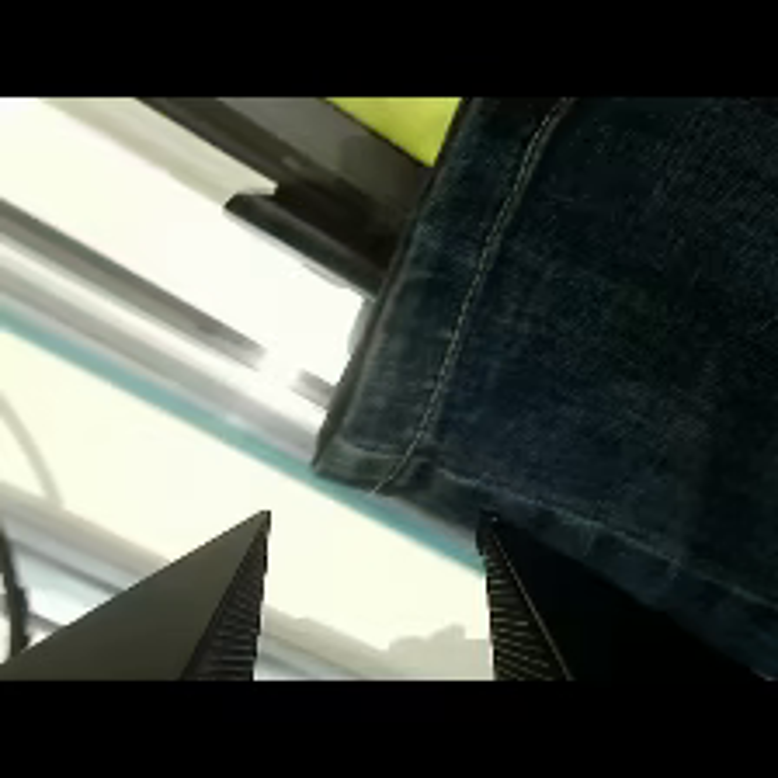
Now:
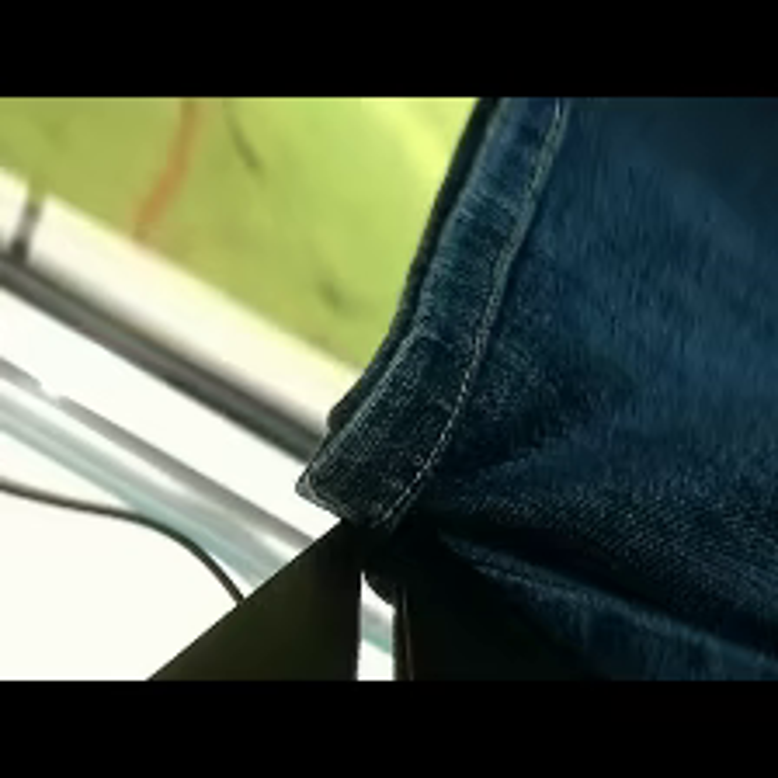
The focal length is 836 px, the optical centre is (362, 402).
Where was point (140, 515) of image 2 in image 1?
out of view
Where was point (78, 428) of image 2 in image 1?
out of view
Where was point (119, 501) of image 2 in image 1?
out of view
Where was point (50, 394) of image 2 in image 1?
out of view
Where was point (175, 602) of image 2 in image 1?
out of view
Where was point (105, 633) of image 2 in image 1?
out of view
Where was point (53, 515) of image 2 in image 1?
out of view
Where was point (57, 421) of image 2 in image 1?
out of view
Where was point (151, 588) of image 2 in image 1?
out of view
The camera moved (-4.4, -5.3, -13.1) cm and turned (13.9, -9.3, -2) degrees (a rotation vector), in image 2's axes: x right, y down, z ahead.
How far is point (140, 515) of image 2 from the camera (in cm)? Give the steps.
Same point in image 1: out of view, so can't triangulate
Depth ~ 36.5 cm
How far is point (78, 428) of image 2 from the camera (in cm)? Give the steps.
Same point in image 1: out of view, so can't triangulate
Depth ~ 36.2 cm
